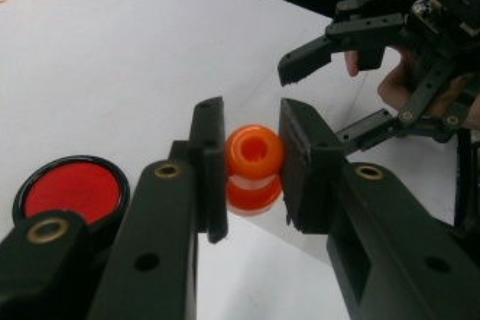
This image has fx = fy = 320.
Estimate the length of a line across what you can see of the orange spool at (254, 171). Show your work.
True size ≈ 3.3 cm
Endpoints: (254, 125), (254, 215)
Apparent size = 215 - 125 = 90 px
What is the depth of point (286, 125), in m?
0.104
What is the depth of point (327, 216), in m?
0.089
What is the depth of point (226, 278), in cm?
19.4
